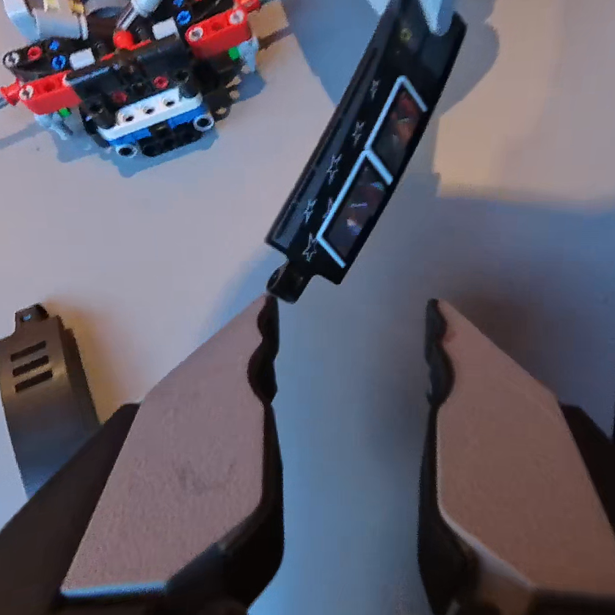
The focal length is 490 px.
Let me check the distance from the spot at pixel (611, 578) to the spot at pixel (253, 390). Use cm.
6.8 cm
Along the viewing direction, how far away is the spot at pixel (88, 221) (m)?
0.208 m
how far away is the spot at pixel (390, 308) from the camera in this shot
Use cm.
18.0 cm
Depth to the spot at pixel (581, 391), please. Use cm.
16.0 cm
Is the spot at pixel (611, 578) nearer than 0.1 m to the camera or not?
yes
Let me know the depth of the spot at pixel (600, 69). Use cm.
19.6 cm
